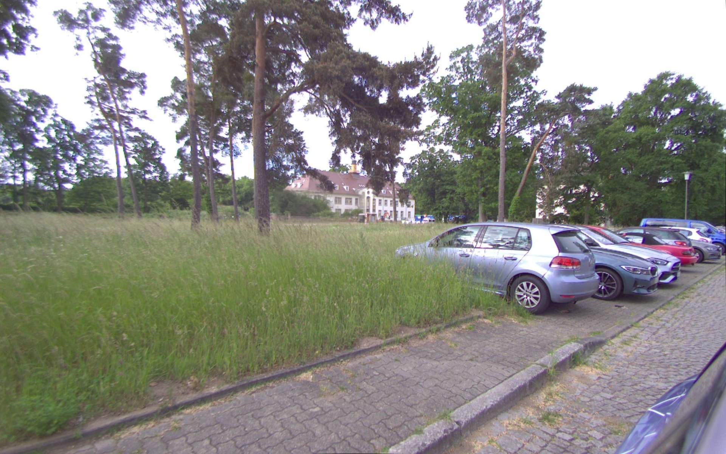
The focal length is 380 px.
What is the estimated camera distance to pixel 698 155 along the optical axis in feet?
197

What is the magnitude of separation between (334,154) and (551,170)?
47.7m

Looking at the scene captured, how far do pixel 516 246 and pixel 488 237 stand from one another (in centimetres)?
56

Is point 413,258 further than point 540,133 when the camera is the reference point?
No

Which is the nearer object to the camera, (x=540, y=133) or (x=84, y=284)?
(x=84, y=284)

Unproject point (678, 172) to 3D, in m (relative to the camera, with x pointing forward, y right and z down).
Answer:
(57.72, 49.22, -7.44)

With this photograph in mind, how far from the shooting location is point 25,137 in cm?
7483

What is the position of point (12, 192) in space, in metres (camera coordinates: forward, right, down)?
(73.98, -68.06, -5.77)

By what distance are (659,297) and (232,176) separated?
1758 inches

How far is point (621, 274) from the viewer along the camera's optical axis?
752 centimetres

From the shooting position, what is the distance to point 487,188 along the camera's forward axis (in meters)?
55.9

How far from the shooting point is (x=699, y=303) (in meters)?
7.34

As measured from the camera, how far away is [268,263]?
452 centimetres

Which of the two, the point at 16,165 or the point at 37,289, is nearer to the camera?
the point at 37,289

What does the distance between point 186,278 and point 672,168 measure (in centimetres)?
7476

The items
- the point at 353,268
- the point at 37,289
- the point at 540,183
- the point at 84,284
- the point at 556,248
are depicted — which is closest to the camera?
the point at 84,284

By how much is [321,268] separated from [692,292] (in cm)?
913

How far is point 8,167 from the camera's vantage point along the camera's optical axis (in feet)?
240

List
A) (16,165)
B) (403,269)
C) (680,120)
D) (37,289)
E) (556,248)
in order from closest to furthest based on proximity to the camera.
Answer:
(37,289) → (403,269) → (556,248) → (680,120) → (16,165)

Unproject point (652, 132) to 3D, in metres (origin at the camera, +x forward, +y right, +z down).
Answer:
(60.10, 47.11, -13.92)

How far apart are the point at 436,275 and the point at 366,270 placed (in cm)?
126

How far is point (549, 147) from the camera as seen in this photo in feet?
172

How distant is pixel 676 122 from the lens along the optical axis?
59.9 metres
